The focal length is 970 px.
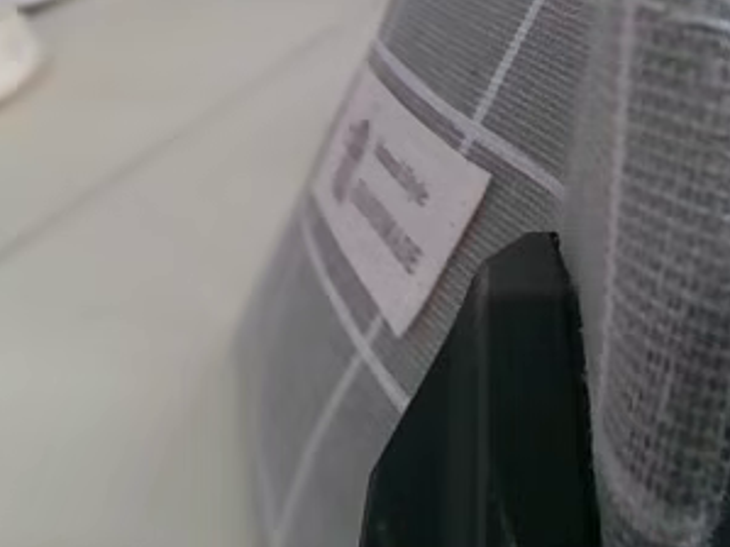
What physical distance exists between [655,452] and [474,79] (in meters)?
0.090

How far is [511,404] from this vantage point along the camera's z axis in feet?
0.216

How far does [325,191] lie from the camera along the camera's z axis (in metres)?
0.188

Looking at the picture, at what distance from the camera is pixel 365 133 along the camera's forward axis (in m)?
0.174

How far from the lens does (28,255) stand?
30.2cm

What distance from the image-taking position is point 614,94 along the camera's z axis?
63 mm

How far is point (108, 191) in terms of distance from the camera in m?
0.328

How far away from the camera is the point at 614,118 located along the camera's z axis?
63mm

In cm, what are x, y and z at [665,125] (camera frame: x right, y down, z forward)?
(1.9, -0.9, 5.8)

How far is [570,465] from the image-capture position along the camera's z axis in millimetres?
61

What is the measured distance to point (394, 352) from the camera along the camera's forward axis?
145mm

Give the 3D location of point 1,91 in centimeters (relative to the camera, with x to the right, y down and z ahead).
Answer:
(-14.2, -7.3, 39.4)

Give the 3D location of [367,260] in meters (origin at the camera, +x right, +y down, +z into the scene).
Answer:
(0.001, -0.002, 0.161)

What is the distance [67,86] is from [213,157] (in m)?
0.106
